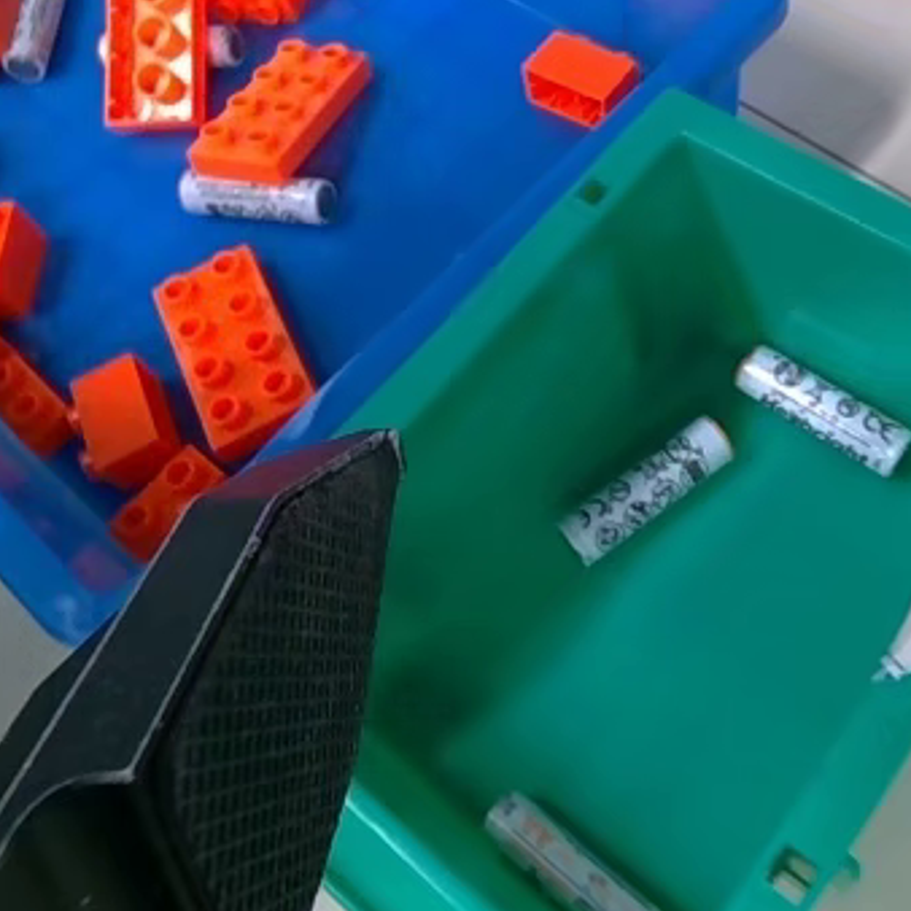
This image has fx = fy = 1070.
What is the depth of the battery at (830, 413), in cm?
25.6
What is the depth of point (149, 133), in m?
0.345
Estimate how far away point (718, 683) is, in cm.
24.1
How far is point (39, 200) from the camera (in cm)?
33.4
